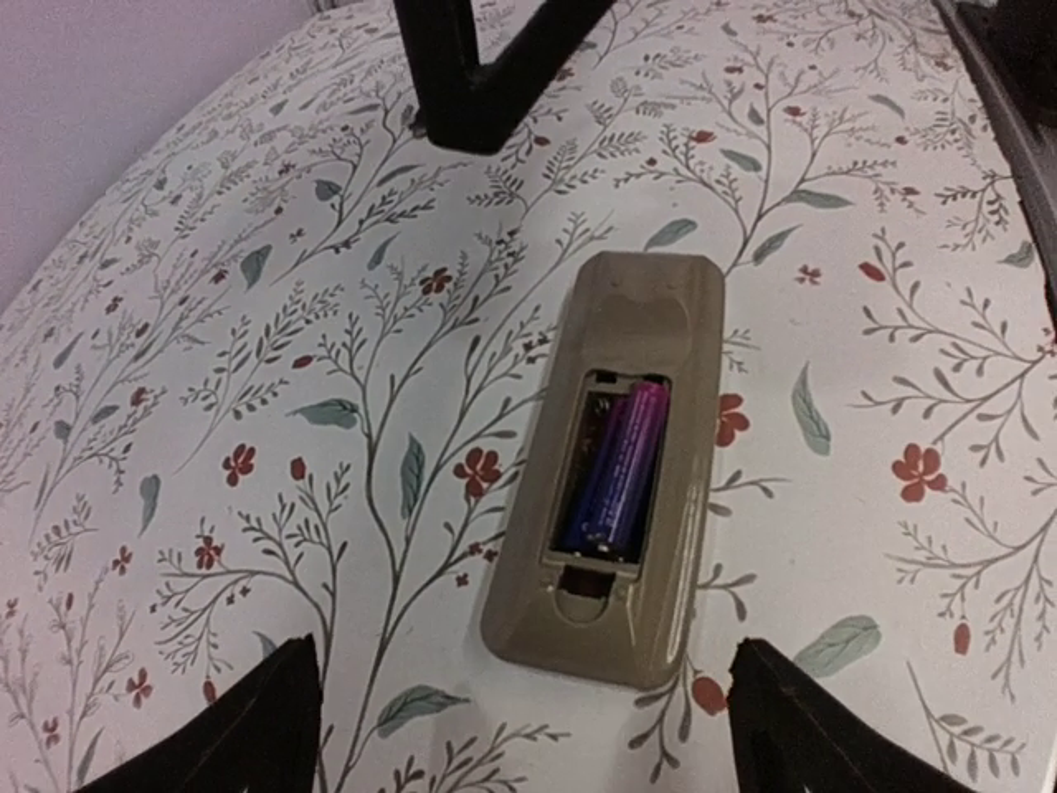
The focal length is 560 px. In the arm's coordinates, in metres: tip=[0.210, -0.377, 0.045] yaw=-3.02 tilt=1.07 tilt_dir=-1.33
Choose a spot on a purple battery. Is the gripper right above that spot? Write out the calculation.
Purple battery: at (618, 508)
Spot straight below the gripper: (562, 690)
Gap right in the image: about 0.018 m
Gap up in the image: about 0.037 m
Image right, in the arm's axes = (cos(yaw), sin(yaw)) = (cos(-3.02), sin(-3.02)) = (-0.993, -0.121)
Image up, in the arm's axes = (-sin(yaw), cos(yaw)) = (0.121, -0.993)
Move = gap right * image right + gap up * image up = 0.018 * (-0.993, -0.121) + 0.037 * (0.121, -0.993) = (-0.013, -0.039) m
New position = tip + move = (0.210, -0.377) + (-0.013, -0.039) = (0.197, -0.416) m
Length of the move = sqrt((-0.013)^2 + (-0.039)^2) = 0.041 m
Lined up (within 0.02 m)? 0.041 >= 0.02, so no
